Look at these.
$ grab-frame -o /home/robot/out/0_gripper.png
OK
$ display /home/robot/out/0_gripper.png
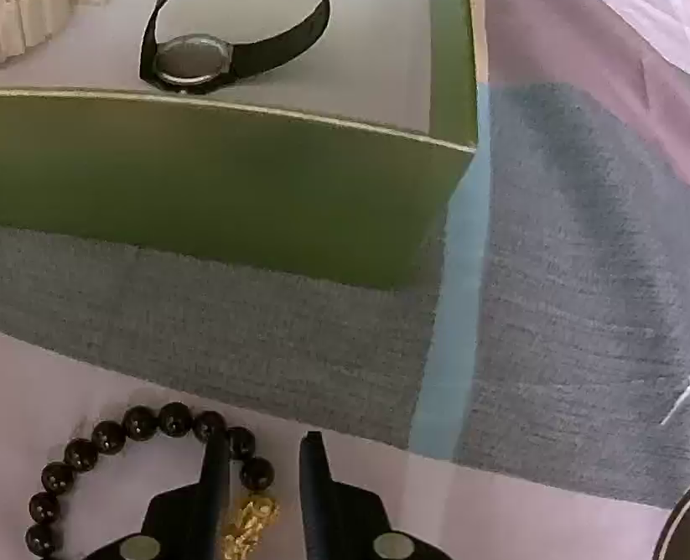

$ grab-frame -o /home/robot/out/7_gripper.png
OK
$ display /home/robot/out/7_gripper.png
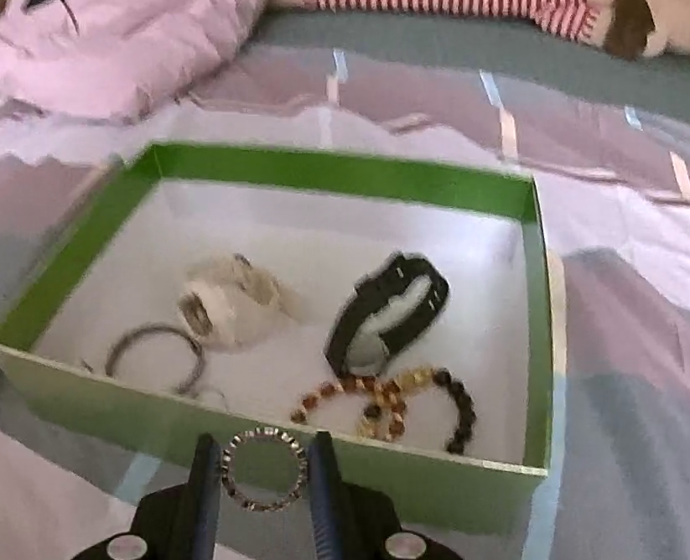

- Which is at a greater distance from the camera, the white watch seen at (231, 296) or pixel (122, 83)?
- pixel (122, 83)
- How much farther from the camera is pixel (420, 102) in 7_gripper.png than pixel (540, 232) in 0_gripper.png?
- 14.6 inches
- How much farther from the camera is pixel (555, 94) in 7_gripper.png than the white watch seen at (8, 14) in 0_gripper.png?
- 15.7 inches
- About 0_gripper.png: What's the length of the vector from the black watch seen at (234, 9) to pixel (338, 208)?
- 5.6 inches
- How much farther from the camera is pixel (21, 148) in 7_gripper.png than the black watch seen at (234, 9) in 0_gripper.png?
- 12.3 inches
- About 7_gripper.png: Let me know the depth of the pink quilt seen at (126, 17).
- 22.4 inches
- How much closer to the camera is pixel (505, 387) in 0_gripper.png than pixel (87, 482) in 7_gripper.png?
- 3.3 inches
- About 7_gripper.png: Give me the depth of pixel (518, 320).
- 12.6 inches
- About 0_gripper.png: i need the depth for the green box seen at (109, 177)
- 4.6 inches
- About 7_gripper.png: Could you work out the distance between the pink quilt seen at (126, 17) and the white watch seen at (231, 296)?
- 19.5 inches
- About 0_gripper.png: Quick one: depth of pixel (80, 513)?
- 4.7 inches
